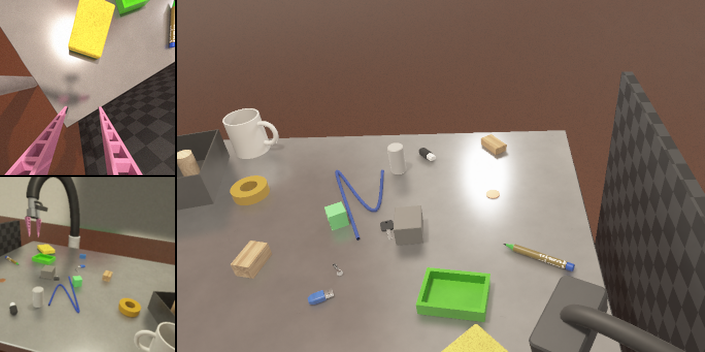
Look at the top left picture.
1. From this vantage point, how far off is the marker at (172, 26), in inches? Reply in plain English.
The depth of the marker at (172, 26) is 8.8 in.
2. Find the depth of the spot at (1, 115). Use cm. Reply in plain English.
Along the camera's viewing axis, the spot at (1, 115) is 77.3 cm out.
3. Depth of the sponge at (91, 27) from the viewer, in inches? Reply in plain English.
From the viewpoint of this photo, the sponge at (91, 27) is 6.9 in away.
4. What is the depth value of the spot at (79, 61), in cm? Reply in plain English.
From the viewpoint of this photo, the spot at (79, 61) is 20.4 cm away.
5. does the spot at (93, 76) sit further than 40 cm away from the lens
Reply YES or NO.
NO
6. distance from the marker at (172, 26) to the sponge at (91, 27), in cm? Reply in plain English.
The direct distance between the marker at (172, 26) and the sponge at (91, 27) works out to 20.5 cm.
